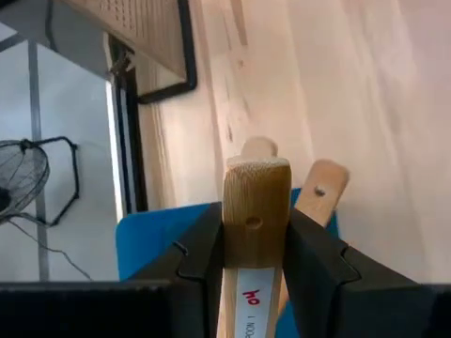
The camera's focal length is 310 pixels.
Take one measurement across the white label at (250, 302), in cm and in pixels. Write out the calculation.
Actual size: about 1.2 cm
Opposite edges: (235, 301), (270, 304)
Apparent size = sqrt((270 - 235)^2 + (304 - 301)^2) = 35 px
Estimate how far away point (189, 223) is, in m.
0.249
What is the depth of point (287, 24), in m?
0.293
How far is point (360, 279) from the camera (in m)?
0.060
